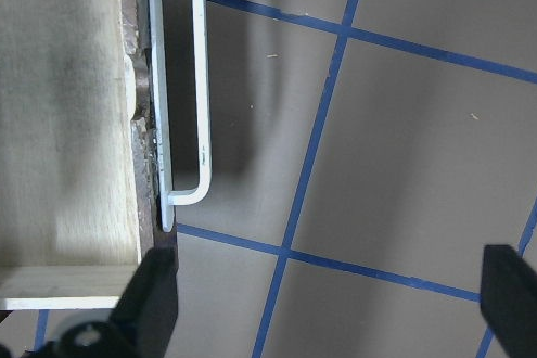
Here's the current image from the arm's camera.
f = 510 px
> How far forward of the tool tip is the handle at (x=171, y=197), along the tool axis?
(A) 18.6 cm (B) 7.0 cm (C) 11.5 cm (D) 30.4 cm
A
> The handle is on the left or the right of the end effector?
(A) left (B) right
A
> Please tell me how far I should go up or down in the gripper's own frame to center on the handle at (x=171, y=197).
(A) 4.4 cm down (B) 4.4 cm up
A
